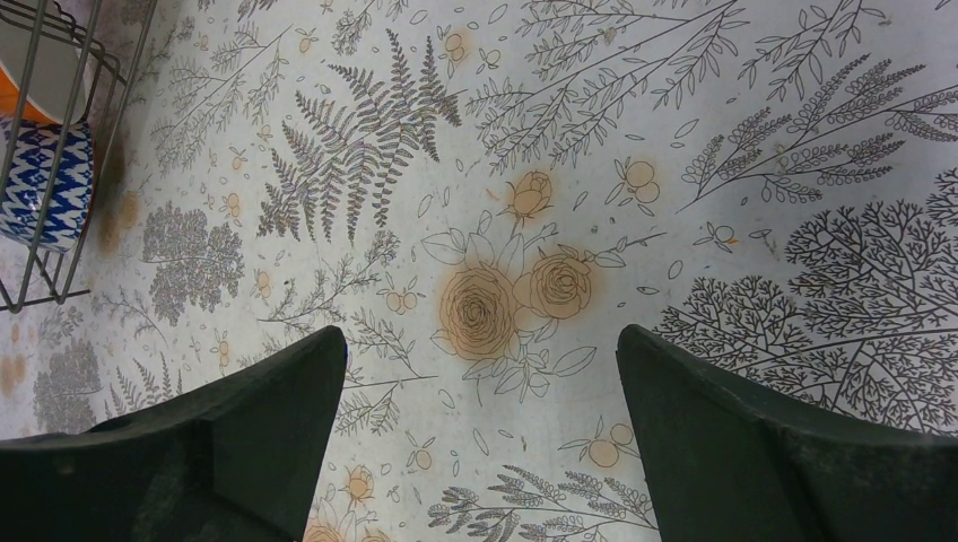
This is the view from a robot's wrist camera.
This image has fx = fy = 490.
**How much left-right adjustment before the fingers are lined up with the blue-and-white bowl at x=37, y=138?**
Left by 31.4 centimetres.

